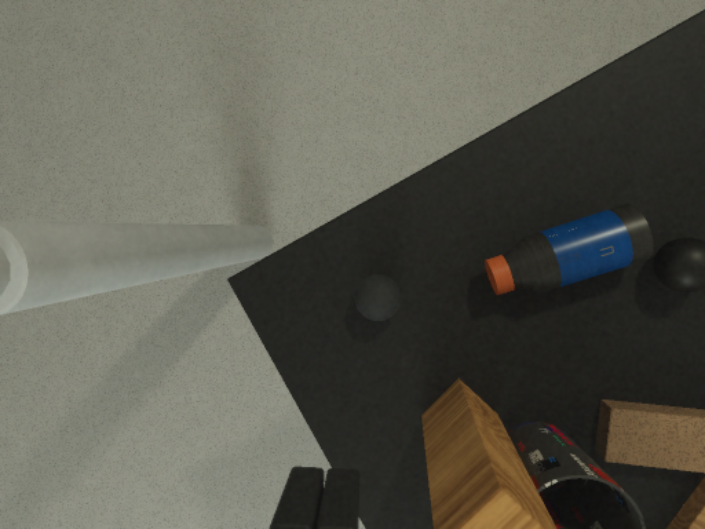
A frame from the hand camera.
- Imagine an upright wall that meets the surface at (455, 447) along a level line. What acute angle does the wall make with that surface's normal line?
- 90°.
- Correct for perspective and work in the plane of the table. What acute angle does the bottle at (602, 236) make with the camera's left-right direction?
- 19°.
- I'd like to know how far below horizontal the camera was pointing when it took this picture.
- 82°.
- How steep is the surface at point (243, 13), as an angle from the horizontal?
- 0°.
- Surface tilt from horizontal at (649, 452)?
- 0°.
